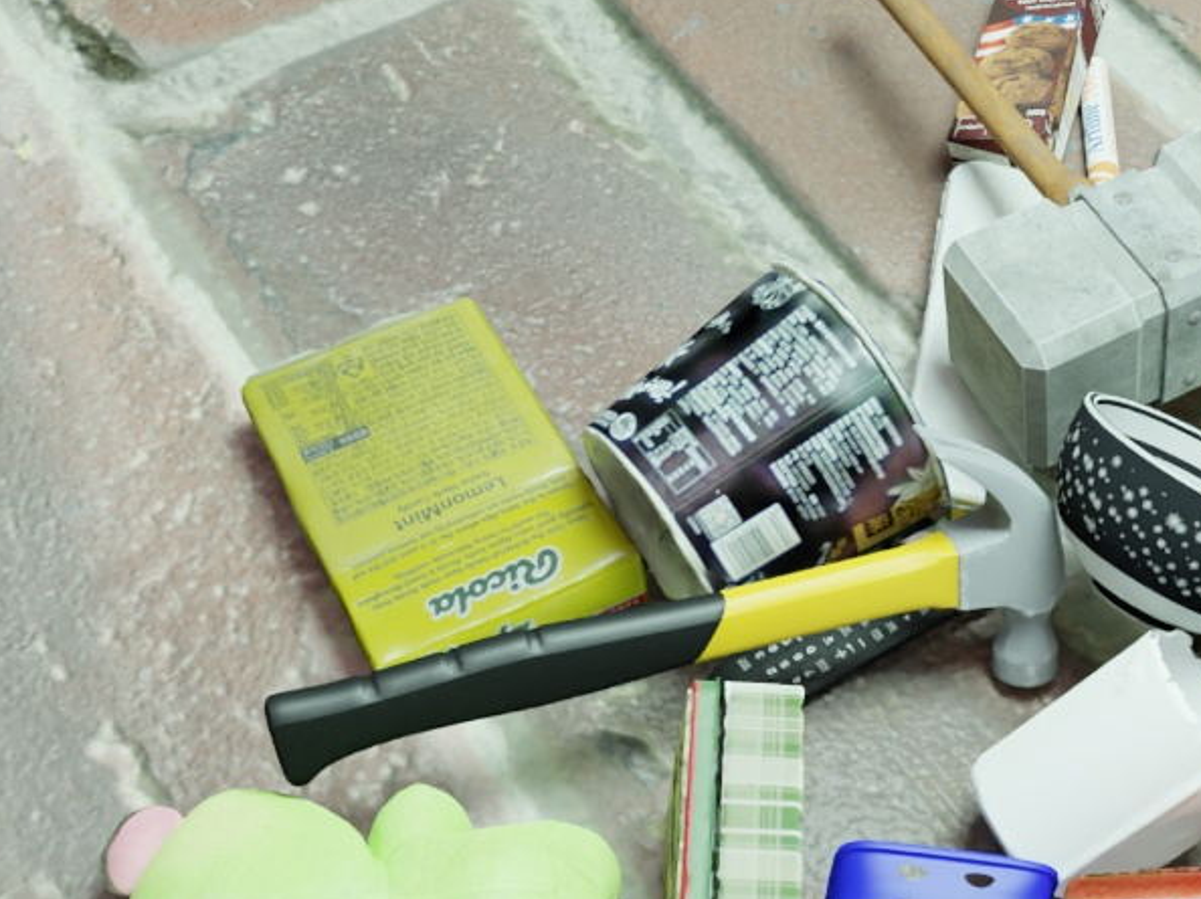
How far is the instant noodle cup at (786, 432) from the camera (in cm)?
78.7
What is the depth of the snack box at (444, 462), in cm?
82.0
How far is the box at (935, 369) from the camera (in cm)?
88.8
